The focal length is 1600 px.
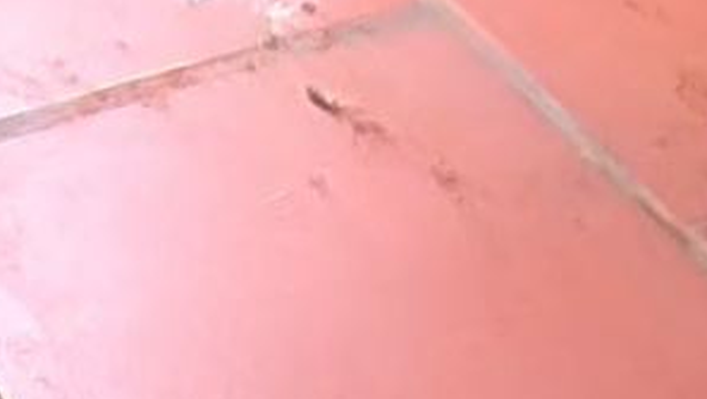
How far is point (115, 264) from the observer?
0.885m

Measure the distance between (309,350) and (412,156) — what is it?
0.575 ft

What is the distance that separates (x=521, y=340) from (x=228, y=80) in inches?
10.40

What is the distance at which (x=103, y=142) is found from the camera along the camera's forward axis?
97.1 centimetres

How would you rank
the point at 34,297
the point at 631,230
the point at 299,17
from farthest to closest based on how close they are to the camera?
the point at 299,17 > the point at 631,230 > the point at 34,297

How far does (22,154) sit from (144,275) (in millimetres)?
128

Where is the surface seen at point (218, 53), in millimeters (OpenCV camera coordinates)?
(-88, -95, 1043)

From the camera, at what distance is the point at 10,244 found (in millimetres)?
885

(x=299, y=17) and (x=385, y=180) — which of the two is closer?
(x=385, y=180)

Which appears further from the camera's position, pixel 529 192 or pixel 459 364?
pixel 529 192

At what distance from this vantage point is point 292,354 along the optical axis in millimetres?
860

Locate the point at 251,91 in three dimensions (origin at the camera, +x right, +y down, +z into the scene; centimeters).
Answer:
(-6.5, -6.9, 103.2)

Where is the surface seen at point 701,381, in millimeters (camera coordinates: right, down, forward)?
(189, 99, 893)

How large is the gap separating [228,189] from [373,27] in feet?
0.701

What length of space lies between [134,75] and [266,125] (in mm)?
95

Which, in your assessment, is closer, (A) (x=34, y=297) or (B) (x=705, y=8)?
(A) (x=34, y=297)

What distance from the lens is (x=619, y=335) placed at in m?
0.917

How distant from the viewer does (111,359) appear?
2.734 ft

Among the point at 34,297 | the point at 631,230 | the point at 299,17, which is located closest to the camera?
the point at 34,297

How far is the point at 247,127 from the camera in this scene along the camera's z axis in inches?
39.14

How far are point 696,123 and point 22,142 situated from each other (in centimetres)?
43.3

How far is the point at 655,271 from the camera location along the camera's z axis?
0.949 metres

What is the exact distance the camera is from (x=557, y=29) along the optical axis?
1.118 m
